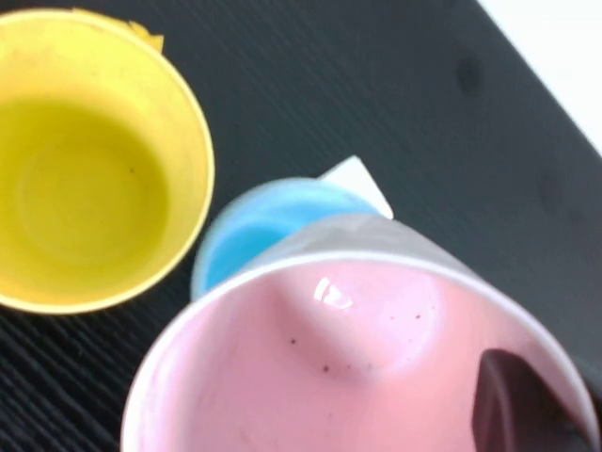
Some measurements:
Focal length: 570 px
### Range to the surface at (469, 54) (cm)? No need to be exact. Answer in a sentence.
In camera coordinates, the surface at (469, 54) has a depth of 34 cm.

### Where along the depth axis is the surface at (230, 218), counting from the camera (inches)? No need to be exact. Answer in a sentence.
Along the camera's viewing axis, the surface at (230, 218) is 10 in out.

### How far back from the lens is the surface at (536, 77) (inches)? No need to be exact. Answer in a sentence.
The camera sees the surface at (536, 77) at a depth of 14 in.

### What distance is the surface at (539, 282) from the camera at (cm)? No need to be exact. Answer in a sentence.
The distance from the camera to the surface at (539, 282) is 33 cm.

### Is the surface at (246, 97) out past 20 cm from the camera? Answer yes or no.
Yes

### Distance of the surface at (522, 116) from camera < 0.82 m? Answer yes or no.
Yes

